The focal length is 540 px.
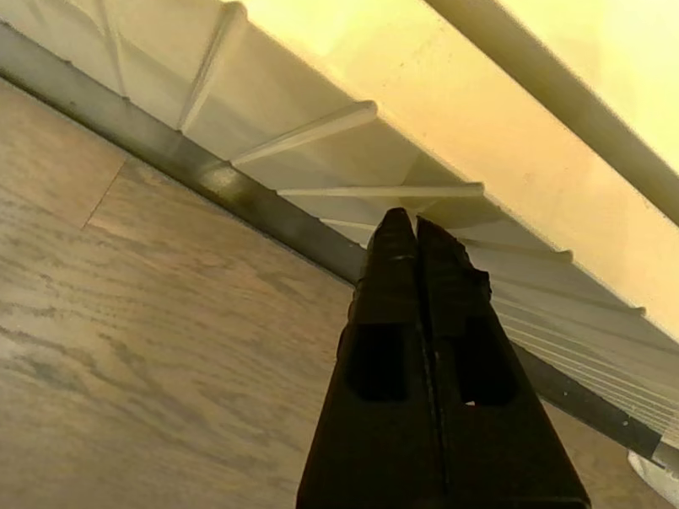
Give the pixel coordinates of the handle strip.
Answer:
(293,217)

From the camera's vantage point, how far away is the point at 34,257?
0.45 m

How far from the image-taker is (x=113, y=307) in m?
0.47

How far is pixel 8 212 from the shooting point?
44.0 cm

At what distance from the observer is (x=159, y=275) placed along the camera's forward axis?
482mm

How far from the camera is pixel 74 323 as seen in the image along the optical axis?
1.518 ft

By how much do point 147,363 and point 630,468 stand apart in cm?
61.5

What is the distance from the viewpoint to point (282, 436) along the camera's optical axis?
0.53 meters

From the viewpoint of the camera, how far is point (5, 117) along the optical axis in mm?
434

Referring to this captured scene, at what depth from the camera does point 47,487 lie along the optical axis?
0.47m

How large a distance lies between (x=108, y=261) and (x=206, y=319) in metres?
0.10

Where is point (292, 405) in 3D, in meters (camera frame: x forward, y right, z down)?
(0.533, -0.046, 0.149)

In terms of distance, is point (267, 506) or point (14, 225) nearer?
point (14, 225)

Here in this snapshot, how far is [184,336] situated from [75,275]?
4.09 inches

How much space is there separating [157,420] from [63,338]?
108 millimetres

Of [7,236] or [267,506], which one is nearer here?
[7,236]

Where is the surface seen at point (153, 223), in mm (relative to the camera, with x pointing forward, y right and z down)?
(477, -161, -26)
